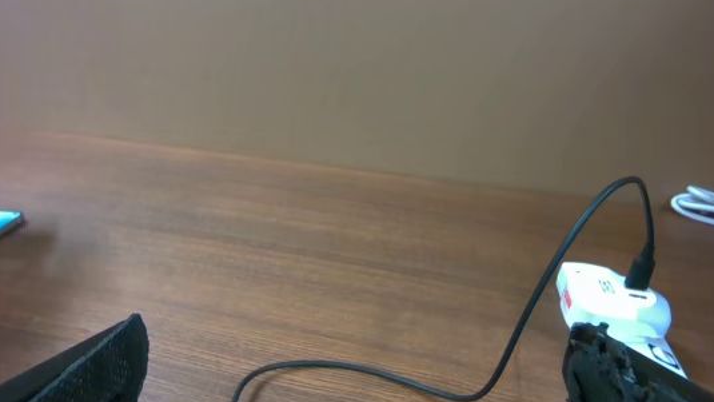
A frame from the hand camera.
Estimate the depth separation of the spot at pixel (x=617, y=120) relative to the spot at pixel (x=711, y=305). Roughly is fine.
About 132 millimetres
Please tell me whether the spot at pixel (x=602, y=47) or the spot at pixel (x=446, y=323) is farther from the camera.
The spot at pixel (x=602, y=47)
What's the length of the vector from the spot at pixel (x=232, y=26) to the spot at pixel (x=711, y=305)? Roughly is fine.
About 617 millimetres
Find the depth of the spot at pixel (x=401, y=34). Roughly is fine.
About 531 millimetres
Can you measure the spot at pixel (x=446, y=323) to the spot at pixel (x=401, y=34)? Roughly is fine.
About 353 millimetres
